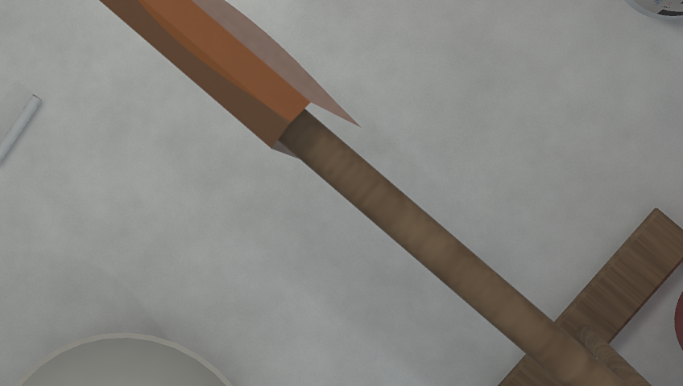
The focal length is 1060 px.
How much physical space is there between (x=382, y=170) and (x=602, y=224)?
5.16 inches

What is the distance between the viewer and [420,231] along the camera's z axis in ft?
0.752

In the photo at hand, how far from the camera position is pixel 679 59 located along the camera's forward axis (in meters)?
0.607

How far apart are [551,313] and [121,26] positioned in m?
0.305

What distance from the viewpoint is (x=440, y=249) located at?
0.229 m

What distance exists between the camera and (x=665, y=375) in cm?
61.1

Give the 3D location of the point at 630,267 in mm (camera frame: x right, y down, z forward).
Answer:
(163, 42, 600)

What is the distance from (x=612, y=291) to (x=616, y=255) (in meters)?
0.021

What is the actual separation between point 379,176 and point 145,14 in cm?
6.2

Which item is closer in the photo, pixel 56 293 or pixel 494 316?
pixel 494 316

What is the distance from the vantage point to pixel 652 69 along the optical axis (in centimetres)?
60.9

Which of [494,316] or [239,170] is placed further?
[239,170]

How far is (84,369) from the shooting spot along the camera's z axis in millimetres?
625

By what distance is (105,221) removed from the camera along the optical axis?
25.10 inches

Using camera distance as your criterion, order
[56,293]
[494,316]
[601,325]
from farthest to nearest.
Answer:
[56,293] > [601,325] > [494,316]

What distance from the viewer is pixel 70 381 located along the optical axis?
24.70 inches

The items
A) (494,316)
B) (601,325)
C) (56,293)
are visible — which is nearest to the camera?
(494,316)

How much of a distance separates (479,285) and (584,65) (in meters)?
0.410

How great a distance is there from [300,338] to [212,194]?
10.0 cm

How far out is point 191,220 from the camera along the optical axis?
24.92 inches

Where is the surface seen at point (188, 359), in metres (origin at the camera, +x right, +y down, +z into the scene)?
(-0.087, 0.096, 0.609)

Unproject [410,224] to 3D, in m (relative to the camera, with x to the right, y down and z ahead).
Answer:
(0.015, 0.007, 0.229)
